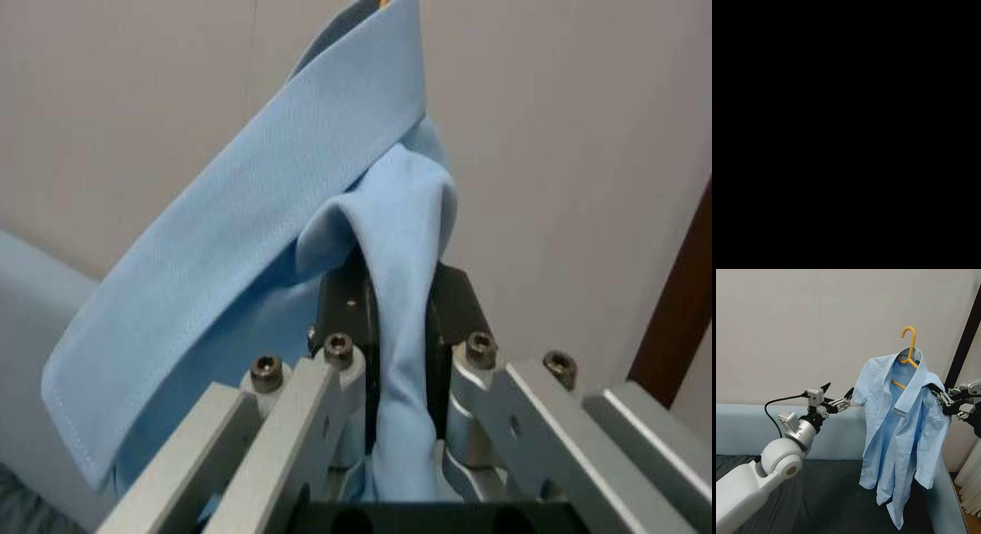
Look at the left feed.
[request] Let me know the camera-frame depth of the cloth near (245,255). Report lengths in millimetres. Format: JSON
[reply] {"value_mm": 128}
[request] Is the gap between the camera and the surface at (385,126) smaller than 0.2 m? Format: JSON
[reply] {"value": true}
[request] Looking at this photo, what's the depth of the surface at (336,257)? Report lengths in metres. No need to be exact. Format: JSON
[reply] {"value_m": 0.13}
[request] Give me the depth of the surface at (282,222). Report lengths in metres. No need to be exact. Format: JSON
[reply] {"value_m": 0.13}
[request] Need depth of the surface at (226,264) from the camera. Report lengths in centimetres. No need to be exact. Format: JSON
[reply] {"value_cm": 13}
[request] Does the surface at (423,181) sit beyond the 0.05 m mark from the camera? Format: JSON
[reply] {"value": true}
